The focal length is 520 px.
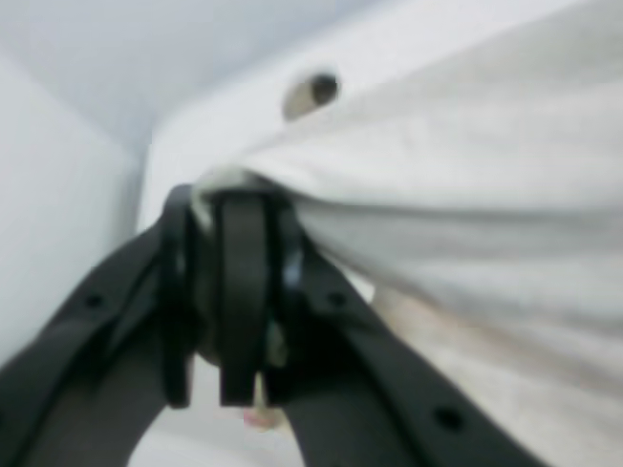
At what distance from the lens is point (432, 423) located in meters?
0.064

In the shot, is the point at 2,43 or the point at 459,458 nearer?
the point at 459,458

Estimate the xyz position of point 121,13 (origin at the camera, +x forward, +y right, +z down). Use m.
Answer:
(0.636, -0.241, -0.280)

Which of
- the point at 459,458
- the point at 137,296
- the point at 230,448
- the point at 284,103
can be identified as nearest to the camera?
the point at 459,458

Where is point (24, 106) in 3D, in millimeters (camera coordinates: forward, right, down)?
(666, -395, -177)

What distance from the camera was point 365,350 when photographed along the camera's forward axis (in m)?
0.076

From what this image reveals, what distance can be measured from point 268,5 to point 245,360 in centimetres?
62.6

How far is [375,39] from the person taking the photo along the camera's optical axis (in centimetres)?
59.7

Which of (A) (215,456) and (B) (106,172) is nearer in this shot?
(A) (215,456)

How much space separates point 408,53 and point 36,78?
1.672ft

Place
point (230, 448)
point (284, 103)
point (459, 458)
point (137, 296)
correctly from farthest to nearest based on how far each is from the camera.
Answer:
point (284, 103) → point (230, 448) → point (137, 296) → point (459, 458)

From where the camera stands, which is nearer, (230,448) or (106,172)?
(230,448)

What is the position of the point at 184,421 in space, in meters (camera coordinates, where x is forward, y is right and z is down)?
(0.451, -0.114, 0.170)

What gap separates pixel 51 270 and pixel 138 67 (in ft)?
1.003

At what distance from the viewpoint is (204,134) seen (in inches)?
27.25

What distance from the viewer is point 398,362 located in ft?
0.246

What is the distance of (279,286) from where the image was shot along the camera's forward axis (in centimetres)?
9.4

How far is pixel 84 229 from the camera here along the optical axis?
0.706 metres

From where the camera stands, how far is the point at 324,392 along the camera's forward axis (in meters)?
0.085

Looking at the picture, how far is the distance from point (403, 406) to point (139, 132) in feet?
2.649

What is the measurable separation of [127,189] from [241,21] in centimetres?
31.3

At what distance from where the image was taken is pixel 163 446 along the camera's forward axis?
0.447 m
